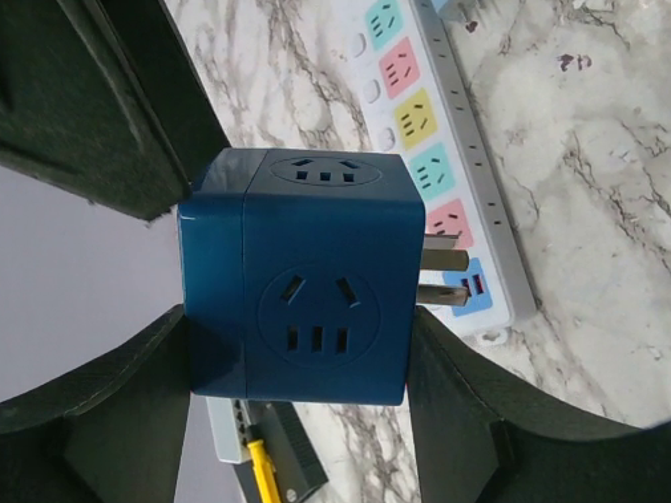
(1) Depth to the spot at pixel 245,136, please.
(A) 130.8cm (B) 63.1cm
Solution: (B) 63.1cm
(2) depth of the spot at pixel 156,291
(A) 20.6cm (B) 148.3cm (C) 76.8cm (D) 39.8cm
Solution: (C) 76.8cm
(3) Determine whether the spot at pixel 645,104 is positioned farther from the camera than the spot at pixel 91,150.
(A) No (B) Yes
Solution: (B) Yes
(4) Could you work out the distance between the spot at pixel 645,104 and the spot at pixel 91,150?
(A) 59.9cm (B) 122.3cm (C) 29.4cm
Solution: (C) 29.4cm
(5) The spot at pixel 582,431 is how far from the camera?
(A) 10.0cm (B) 4.1cm (C) 6.5cm (D) 2.7cm
Solution: (C) 6.5cm
(6) What's the 3D distance the spot at pixel 245,136 to the spot at pixel 156,291?
(A) 41.0cm (B) 28.9cm (C) 58.3cm (D) 20.3cm
Solution: (B) 28.9cm
(7) how far away is the spot at pixel 7,137 from the camera in this shot
(A) 30.2cm (B) 9.6cm (C) 17.1cm
Solution: (B) 9.6cm
